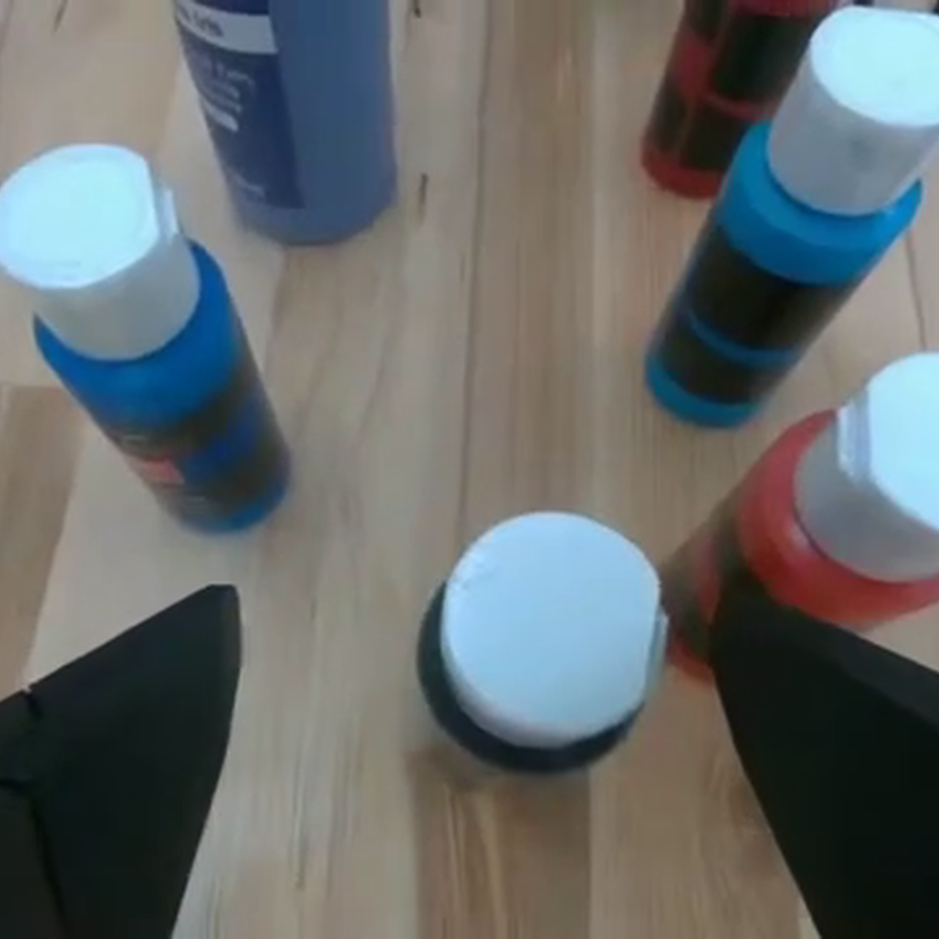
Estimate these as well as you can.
**Subtracting the camera distance of the white cap at [546, 640] from that of the tall blue bottle at [288, 108], is the result negative or positive?**
positive

**When rendering a z-buffer whose values increase with distance from the camera, which has the larger value, the white cap at [546, 640] or the light-blue bottle at [807, 209]?**
the light-blue bottle

**If something struck the light-blue bottle at [807, 209] on its right as seen in the photo, would the light-blue bottle at [807, 209] move toward the middle or the edge of the frame?**
the middle

**Looking from the camera, where would a wedge on the light-blue bottle at [807, 209] stop it from drifting sideways into the white cap at [546, 640], right or left?**
left

**With pixel x growing to the right, is the x of the white cap at [546, 640] minus the x of the tall blue bottle at [288, 108] negative or positive?**
positive

**For someone standing across from the camera and looking straight back at it, is the red bottle at [872, 509] to the right or left of the tall blue bottle at [288, 108]?**
left

